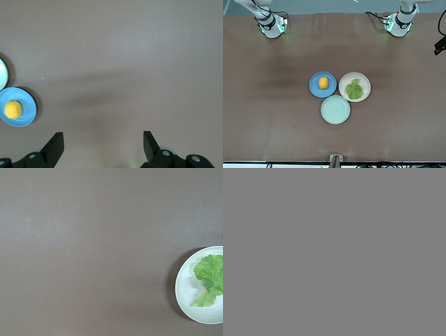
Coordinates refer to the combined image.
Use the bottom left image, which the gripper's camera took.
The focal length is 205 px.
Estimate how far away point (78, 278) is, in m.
0.61
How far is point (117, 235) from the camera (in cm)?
59.0
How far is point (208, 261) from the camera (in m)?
0.58
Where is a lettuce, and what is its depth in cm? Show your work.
Pixel: (215, 279)
Edges: (213, 303), (217, 254)
Span in pixels = √((217 − 213)² + (303 − 254)²) = 49 px
Real span ≈ 14.2 cm
Distance = focal length × real span ÷ span in pixels = 205 × 14.2 ÷ 49 = 59.4 cm
